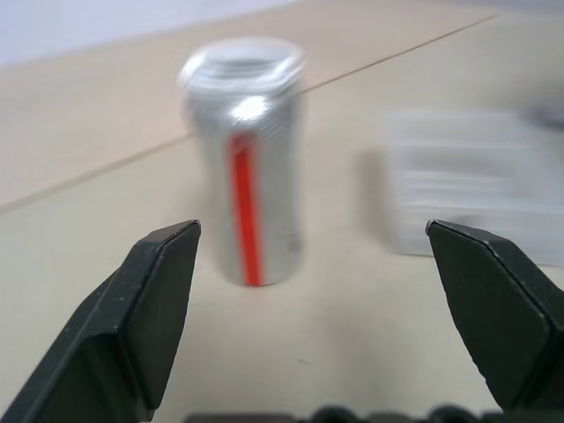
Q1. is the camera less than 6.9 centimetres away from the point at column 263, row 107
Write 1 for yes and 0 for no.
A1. 0

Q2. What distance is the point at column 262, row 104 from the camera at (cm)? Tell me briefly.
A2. The depth is 13.7 centimetres.

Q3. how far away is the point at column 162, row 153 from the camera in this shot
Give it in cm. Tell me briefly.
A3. That's 29.3 centimetres.

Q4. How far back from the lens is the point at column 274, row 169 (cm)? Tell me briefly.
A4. Close to 15.2 centimetres.

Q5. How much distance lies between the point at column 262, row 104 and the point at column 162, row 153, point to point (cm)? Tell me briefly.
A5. 18.2 centimetres or so.

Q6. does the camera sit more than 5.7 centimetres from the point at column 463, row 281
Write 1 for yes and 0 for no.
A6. 1

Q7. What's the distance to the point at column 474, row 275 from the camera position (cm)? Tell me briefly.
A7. I'd say 7.9 centimetres.

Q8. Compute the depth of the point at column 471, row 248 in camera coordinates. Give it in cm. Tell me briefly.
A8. The point at column 471, row 248 sits about 8.0 centimetres away.

